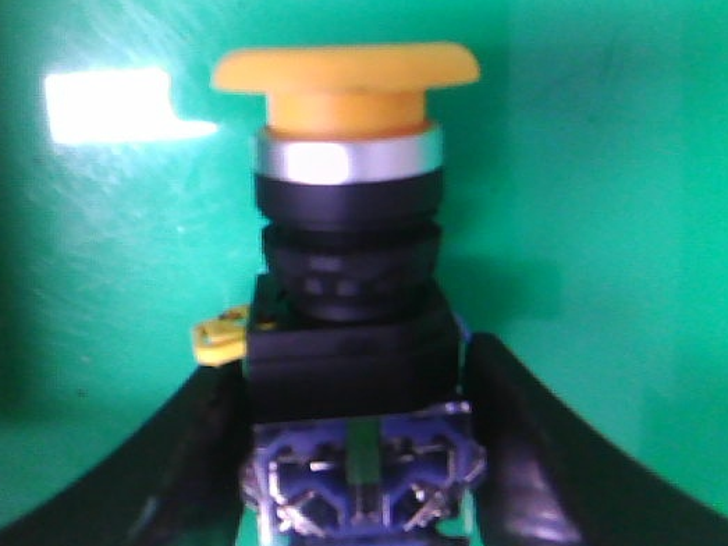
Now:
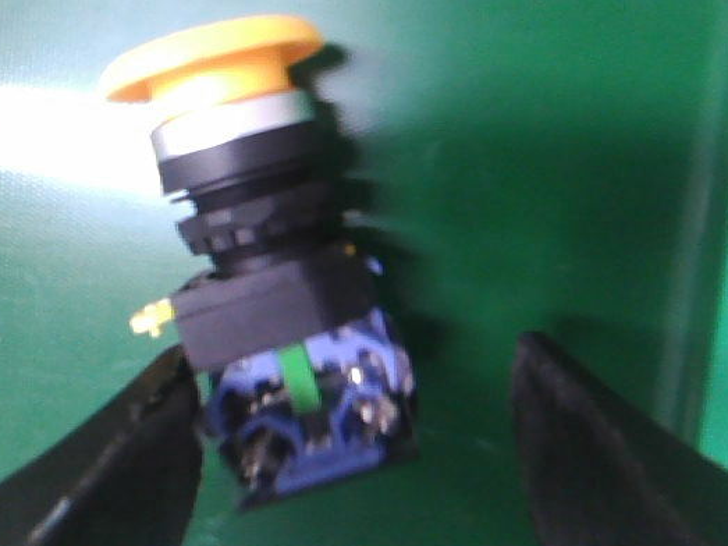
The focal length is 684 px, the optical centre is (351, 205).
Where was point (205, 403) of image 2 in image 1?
on the gripper
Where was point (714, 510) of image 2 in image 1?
on the gripper
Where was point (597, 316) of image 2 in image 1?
out of view
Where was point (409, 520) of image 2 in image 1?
out of view
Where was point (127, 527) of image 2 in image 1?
on the gripper
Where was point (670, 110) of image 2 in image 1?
out of view
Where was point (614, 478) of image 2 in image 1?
on the gripper
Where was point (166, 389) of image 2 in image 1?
on the gripper
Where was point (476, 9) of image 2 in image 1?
out of view
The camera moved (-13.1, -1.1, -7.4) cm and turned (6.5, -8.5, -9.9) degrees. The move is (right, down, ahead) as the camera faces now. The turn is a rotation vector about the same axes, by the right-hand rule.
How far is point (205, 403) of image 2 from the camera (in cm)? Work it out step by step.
In image 1: it moves with the camera, so can't triangulate
Depth ≈ 11.3 cm
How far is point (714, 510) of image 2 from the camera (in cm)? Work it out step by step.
In image 1: it moves with the camera, so can't triangulate
Depth ≈ 6.6 cm
